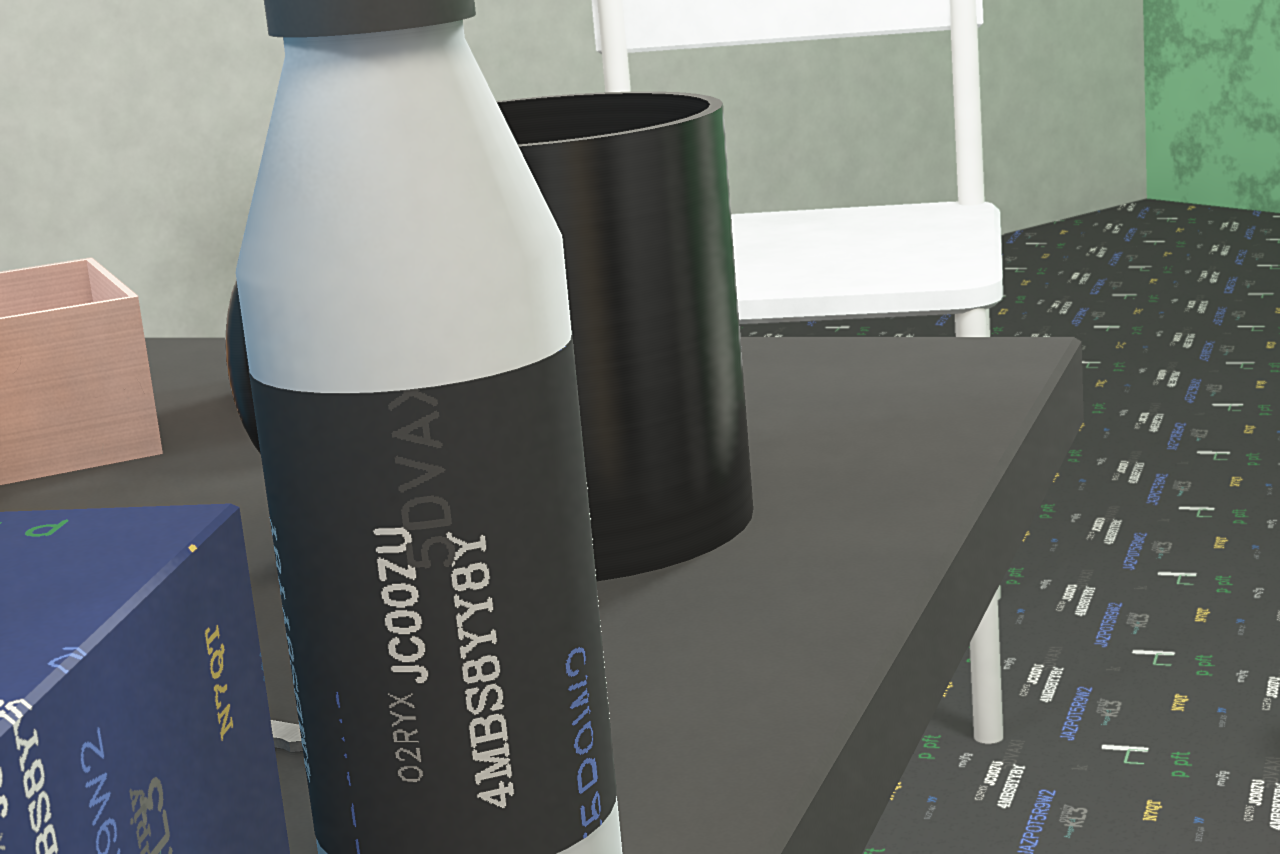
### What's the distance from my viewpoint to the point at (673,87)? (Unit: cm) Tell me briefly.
Measured from the camera, the point at (673,87) is 383.8 cm away.

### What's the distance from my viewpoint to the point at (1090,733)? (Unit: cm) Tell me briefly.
Measured from the camera, the point at (1090,733) is 201.6 cm away.

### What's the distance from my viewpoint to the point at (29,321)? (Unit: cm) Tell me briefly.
Measured from the camera, the point at (29,321) is 58.7 cm away.

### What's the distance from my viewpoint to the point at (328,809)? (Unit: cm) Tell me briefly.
Measured from the camera, the point at (328,809) is 31.7 cm away.

